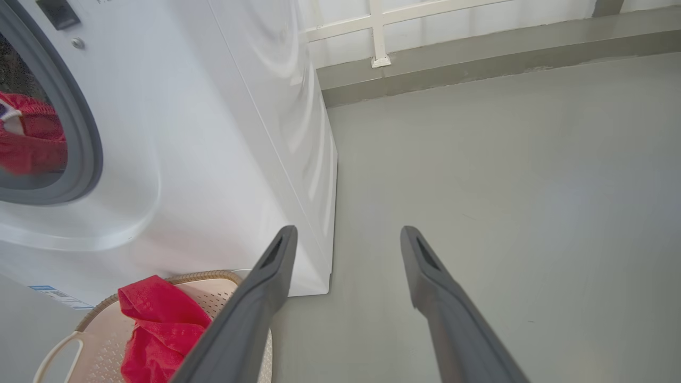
How much is the distance from the spot at pixel (418, 138) to the spot at pixel (548, 78) (inches)? Format: JSON -> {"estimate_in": 16.8}
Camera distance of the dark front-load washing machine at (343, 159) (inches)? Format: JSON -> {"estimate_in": null}
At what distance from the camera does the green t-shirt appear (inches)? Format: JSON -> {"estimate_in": null}
Which one's further back, the spot at pixel (248, 151) or the blue label? Format: JSON -> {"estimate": "blue label"}
Point to the machine, then give the depth in inches. Format: JSON -> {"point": [213, 133], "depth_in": 8.5}
